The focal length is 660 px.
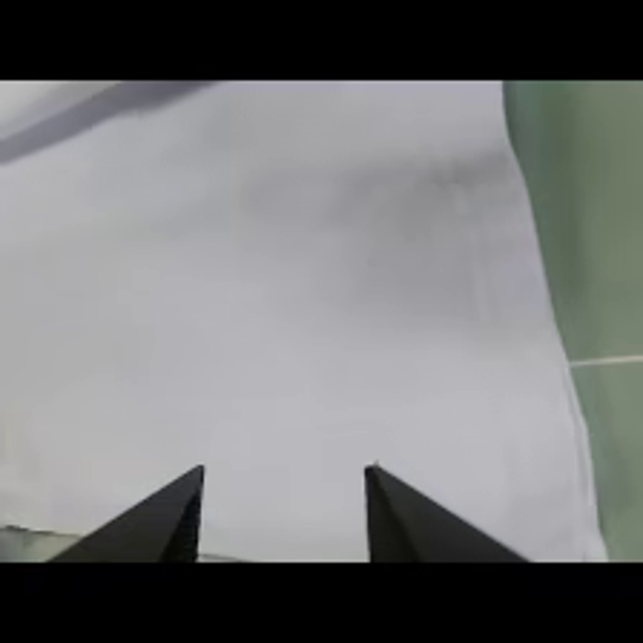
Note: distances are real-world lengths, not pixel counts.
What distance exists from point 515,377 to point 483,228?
4.9cm

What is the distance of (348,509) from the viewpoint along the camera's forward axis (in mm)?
269

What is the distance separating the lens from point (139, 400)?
0.319 meters

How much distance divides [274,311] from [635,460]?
0.131m

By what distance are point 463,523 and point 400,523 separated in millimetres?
15

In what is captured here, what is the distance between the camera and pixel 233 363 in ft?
0.902

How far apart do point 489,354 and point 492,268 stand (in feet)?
0.093

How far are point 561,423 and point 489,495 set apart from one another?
0.039 m

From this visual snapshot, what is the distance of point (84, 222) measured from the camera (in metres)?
0.293

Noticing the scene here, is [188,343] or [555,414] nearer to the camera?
[555,414]

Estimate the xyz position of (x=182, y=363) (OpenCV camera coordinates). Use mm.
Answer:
(-43, 3, 293)

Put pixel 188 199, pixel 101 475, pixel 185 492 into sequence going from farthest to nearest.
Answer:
pixel 101 475
pixel 188 199
pixel 185 492

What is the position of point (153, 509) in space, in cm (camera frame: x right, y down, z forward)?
(-3.0, 3.6, 15.7)

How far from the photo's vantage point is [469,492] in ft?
0.764

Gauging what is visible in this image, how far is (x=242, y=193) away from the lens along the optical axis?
24.0 centimetres

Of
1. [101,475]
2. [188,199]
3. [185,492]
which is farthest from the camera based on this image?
[101,475]

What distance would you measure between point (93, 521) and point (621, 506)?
0.281m

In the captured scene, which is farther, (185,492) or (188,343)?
(188,343)

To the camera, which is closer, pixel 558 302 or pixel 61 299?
pixel 558 302

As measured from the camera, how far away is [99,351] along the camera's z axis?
1.057 feet

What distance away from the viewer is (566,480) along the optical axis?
21.1 cm

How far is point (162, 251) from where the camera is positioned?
273 mm

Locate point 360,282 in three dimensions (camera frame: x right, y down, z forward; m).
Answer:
(0.028, -0.026, 0.228)
